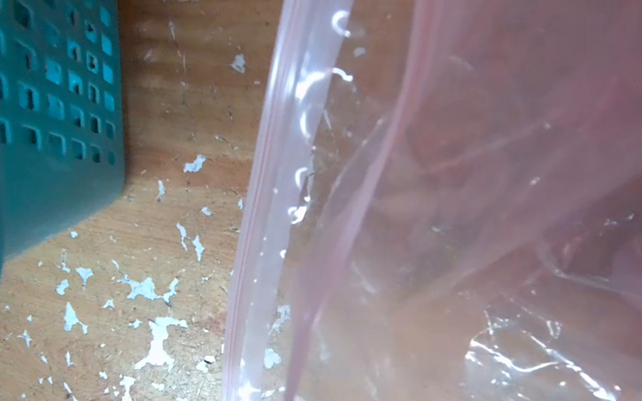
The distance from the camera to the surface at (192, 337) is one hundred eighty-five millimetres.
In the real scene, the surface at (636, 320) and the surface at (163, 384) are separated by one hundred ninety-four millimetres, point to point.
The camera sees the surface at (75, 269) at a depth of one hundred ninety-five millimetres.
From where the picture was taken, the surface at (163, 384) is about one hundred eighty-eight millimetres away.
